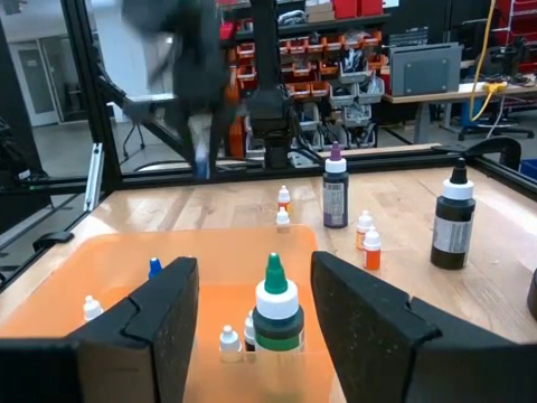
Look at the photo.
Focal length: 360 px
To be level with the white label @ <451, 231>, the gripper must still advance 9.8 inches.
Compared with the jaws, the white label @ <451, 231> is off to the right.
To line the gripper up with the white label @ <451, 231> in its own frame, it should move 9.2 inches to the right and 4.2 inches down.
